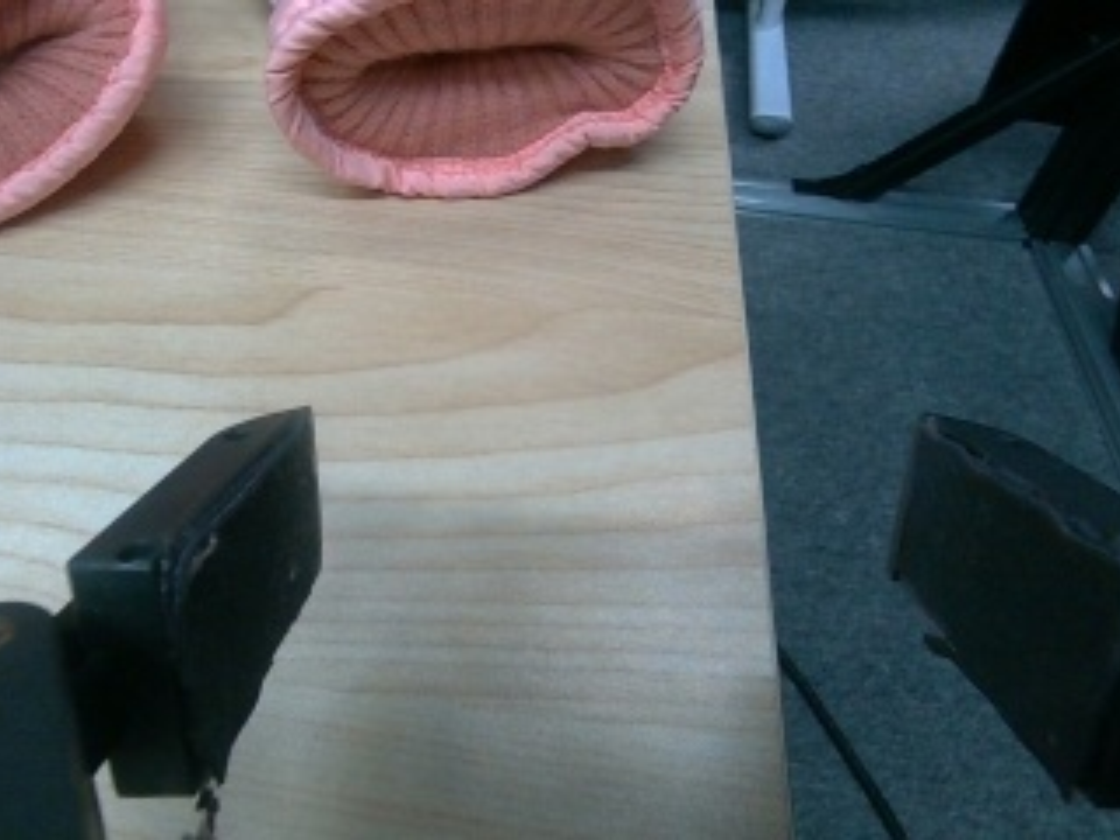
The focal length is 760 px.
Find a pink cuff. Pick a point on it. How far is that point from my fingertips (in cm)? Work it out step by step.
Where the fingertips would meet: at (590, 463), depth: about 11.2 cm
Pink cuff: at (442, 96), depth: about 17.5 cm
Ahead = object depth - fingertip depth = 17.5 - 11.2 = 6.3 cm
Right of the fingertips: about -2.9 cm
Down from the fingertips: about -8.1 cm
Total distance = sqrt(ahead^2 + right^2 + down^2) = sqrt(6.3^2 + (-2.9)^2 + (-8.1)^2) = 10.7 cm
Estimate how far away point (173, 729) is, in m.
0.065
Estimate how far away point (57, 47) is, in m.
0.172
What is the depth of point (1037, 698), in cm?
7.2
